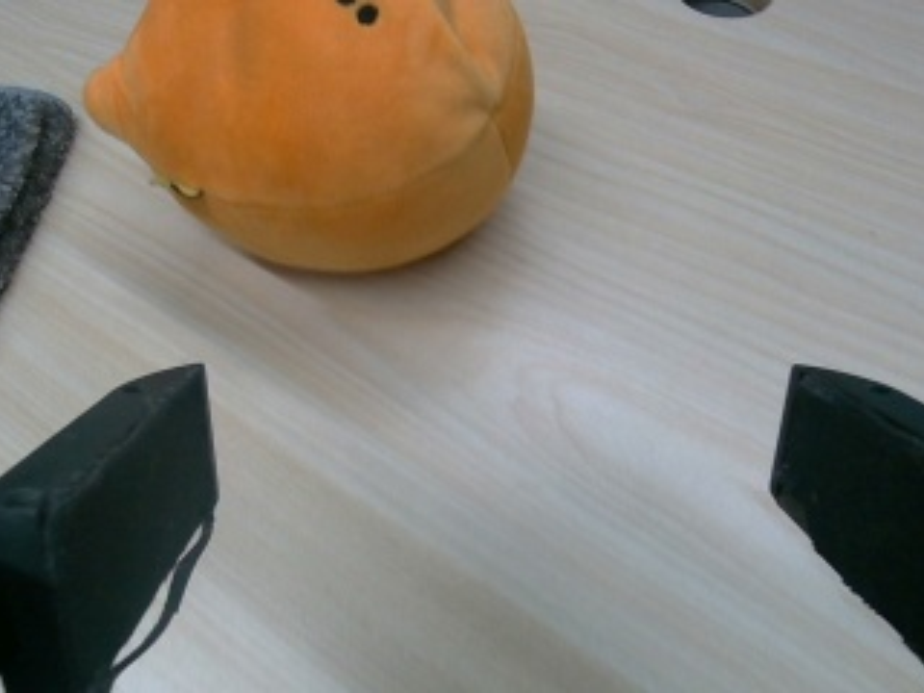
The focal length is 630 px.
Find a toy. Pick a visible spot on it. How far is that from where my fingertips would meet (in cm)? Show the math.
Where the fingertips would meet: at (487, 382), depth ≈ 11.2 cm
Toy: at (324, 122), depth ≈ 17.6 cm
Ahead = object depth - fingertip depth = 17.6 - 11.2 = 6.4 cm
Right of the fingertips ≈ -4.0 cm
Down from the fingertips ≈ -6.9 cm
Distance = √(ahead² + right² + down²) = √(6.4² + (-4.0)² + (-6.9)²) = 10.2 cm
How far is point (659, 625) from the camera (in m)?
0.18
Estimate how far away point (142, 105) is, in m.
0.19
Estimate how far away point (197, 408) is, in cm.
8.6
